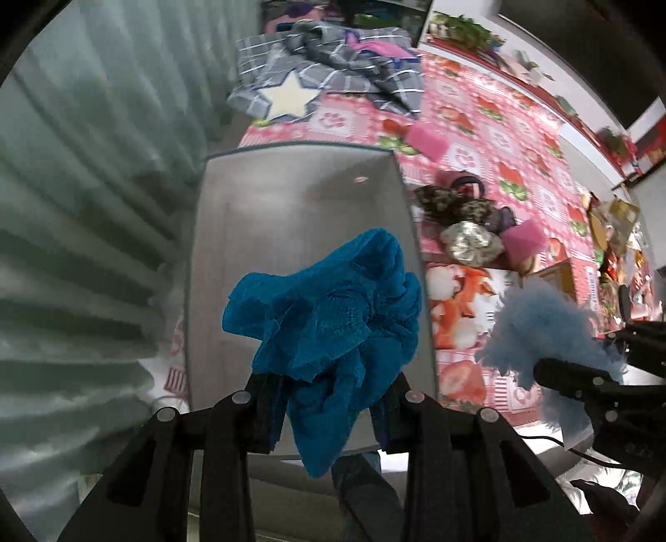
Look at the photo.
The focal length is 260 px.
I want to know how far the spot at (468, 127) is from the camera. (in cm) 40.9 cm
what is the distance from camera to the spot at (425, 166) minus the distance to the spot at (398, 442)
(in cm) 30.1 cm
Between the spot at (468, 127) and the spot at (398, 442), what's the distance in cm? 58.7 cm
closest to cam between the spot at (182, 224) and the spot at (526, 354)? The spot at (526, 354)
